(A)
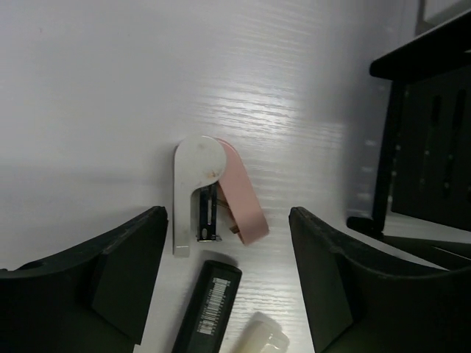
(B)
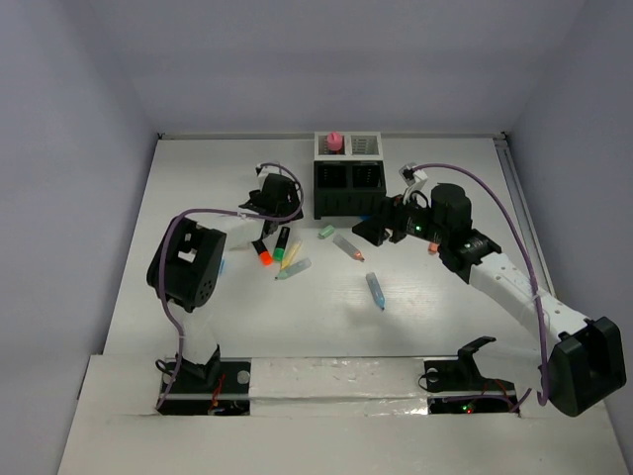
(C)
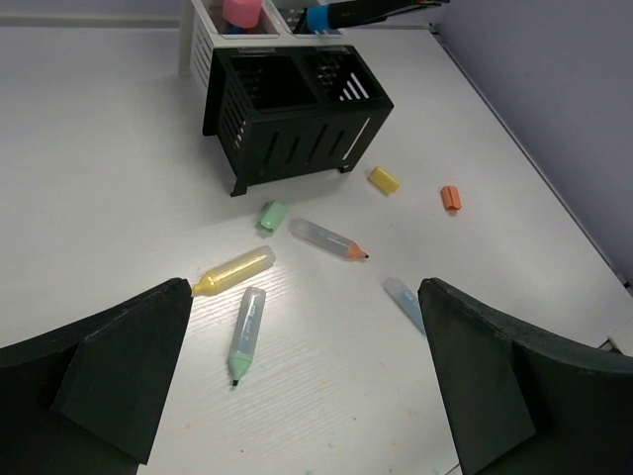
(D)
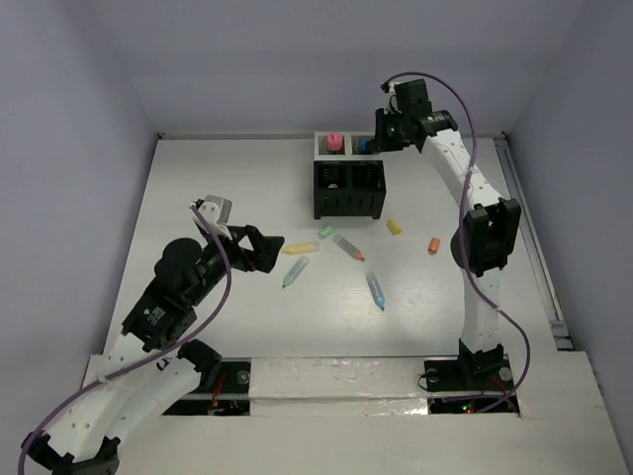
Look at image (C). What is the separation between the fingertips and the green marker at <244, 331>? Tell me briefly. 0.264 meters.
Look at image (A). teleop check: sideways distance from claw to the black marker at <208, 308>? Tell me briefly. Just about 0.010 meters left.
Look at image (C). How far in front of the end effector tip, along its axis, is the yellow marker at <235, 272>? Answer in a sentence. That'd be 0.158 meters.
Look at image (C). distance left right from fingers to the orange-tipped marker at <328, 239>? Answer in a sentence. My estimate is 0.018 meters right.
